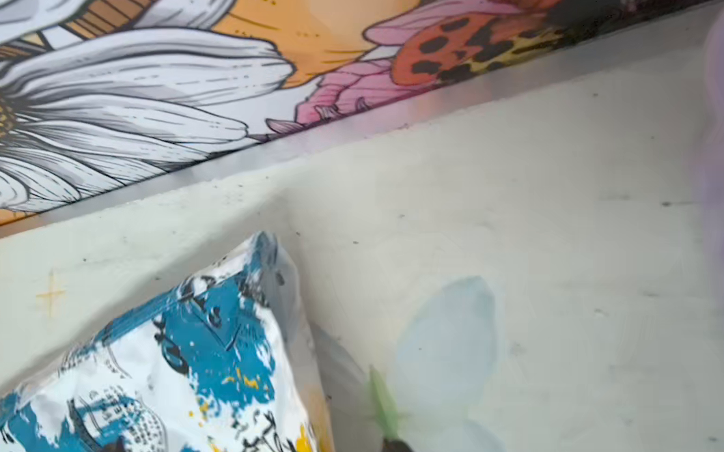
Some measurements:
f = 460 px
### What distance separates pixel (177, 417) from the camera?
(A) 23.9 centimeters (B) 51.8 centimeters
(A) 23.9 centimeters

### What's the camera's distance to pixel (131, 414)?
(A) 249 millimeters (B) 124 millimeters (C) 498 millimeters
(A) 249 millimeters

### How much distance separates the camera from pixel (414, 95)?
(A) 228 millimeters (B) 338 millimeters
(A) 228 millimeters

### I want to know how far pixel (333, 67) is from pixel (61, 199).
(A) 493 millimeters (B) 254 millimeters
(B) 254 millimeters

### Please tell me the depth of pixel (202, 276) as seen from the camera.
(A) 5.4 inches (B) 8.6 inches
(B) 8.6 inches

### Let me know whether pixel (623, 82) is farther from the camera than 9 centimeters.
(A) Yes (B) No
(A) Yes

